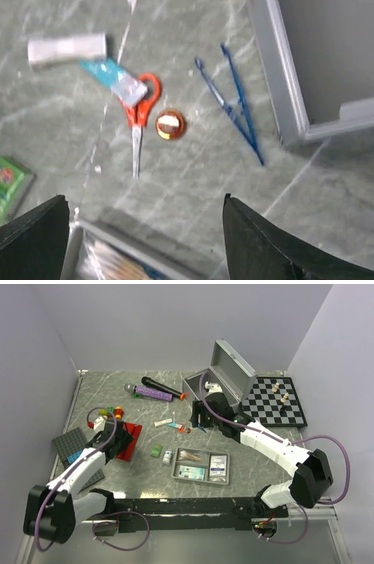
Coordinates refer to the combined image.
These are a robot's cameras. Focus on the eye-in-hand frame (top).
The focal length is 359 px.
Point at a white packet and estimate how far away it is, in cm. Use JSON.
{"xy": [67, 48], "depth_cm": 33.4}
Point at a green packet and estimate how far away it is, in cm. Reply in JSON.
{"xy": [4, 186], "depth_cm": 34.1}
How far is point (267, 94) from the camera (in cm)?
29.8
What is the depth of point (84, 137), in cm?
33.9
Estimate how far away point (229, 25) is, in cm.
30.7
